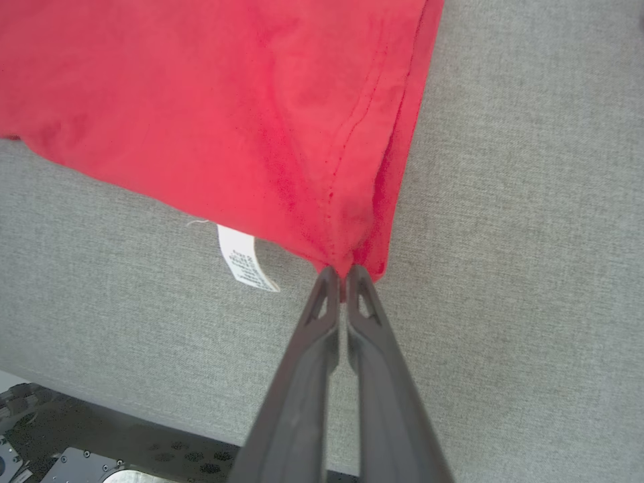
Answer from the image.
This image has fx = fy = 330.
Prompt: Quick one: pixel (359, 70) nearer the lens than pixel (495, 376)? Answer yes or no.
Response: no

Prompt: Which one is closer up, pixel (80, 451) or pixel (639, 70)?
Response: pixel (639, 70)

Prompt: Does pixel (569, 72) lie beyond 87 millimeters of the camera? Answer yes or no.
Response: yes

Prompt: Find the depth of pixel (339, 386).
Response: around 155 millimeters

Prompt: How far off is pixel (490, 357) from whoever took this picture?
Response: around 143 millimeters

Prompt: In three-dimensional space, how far apart are pixel (490, 357) and pixel (339, 386)?
Response: around 74 millimeters

Prompt: Report the point-to-point distance between pixel (495, 376) and pixel (569, 72).
Response: around 155 millimeters

